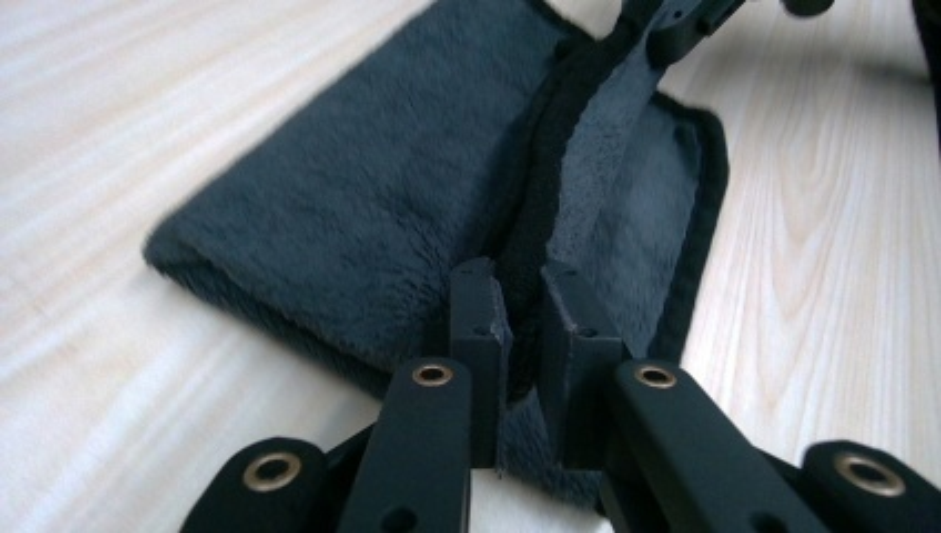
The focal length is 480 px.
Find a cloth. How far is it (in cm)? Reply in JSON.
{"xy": [496, 145], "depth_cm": 19.4}
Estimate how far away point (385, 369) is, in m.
0.130
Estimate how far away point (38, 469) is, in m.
0.115
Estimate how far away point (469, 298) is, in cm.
9.2
